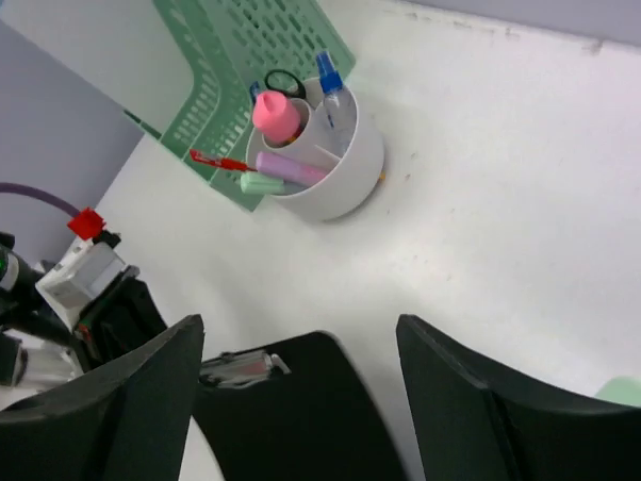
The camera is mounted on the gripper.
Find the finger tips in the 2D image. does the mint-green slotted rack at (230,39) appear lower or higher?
In the 2D image, the mint-green slotted rack at (230,39) appears higher than the finger tips.

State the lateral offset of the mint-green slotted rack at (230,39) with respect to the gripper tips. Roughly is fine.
Looks like 3 in left.

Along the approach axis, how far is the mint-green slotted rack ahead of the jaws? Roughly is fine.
16 in more.

